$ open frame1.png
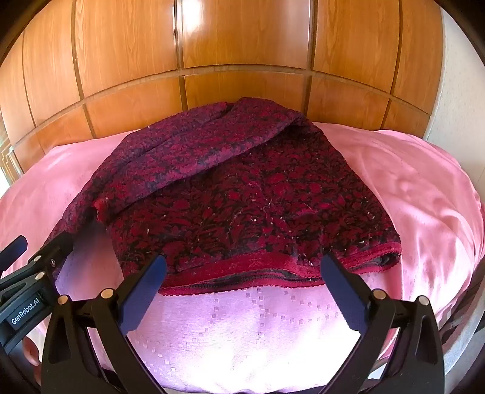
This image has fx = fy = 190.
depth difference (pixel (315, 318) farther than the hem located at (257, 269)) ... 2.2 cm
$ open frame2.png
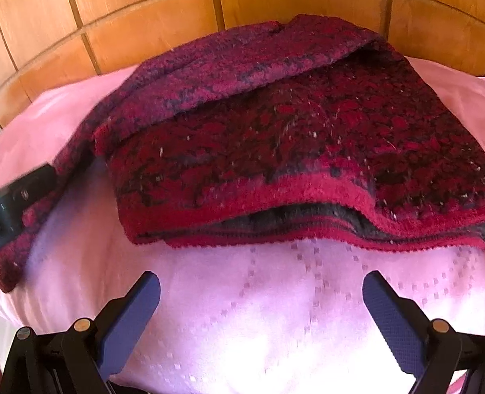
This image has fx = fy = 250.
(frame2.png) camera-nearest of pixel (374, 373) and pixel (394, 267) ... Pixel (374, 373)
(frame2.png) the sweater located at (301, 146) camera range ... 11.1 cm
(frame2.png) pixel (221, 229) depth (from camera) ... 13.5 cm
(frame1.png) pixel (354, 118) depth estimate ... 54.0 cm
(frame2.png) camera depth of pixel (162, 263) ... 16.4 cm
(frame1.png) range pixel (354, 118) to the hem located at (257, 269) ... 68.5 cm
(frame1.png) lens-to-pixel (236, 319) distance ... 14.5 cm
